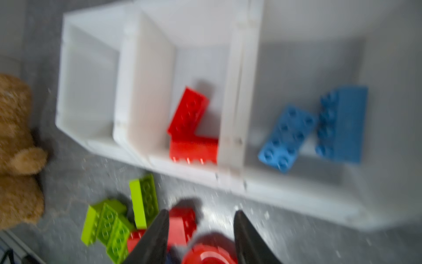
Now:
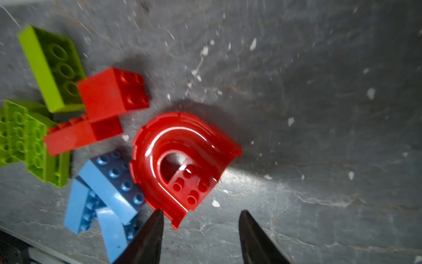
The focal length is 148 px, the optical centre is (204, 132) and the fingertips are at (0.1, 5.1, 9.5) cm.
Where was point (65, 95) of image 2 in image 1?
[146, 215]
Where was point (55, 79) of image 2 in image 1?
[143, 207]
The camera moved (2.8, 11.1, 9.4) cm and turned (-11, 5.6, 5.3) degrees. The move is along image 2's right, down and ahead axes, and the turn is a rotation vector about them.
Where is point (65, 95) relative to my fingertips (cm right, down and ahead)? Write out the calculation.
Same point in image 1: (146, 215)
Lens distortion: small, but non-square pixels can throw off triangulation
Depth by eye ≈ 13.1 cm
Right of the camera ≈ -12.4 cm
Down from the camera ≈ -3.1 cm
Offset = (right, down, depth) - fingertips = (-12.4, -3.1, 13.1) - (0.1, 5.1, 9.5) = (-12.5, -8.2, 3.6) cm
Between the fingers? no
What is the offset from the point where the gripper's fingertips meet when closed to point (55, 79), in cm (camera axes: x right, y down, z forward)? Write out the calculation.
Same point in image 1: (143, 207)
Lens distortion: small, but non-square pixels can throw off triangulation
Depth by eye ≈ 12.8 cm
Right of the camera ≈ -12.9 cm
Down from the camera ≈ -4.3 cm
Offset = (right, down, depth) - fingertips = (-12.9, -4.3, 12.8) - (0.1, 5.1, 9.5) = (-13.0, -9.4, 3.3) cm
Between the fingers? no
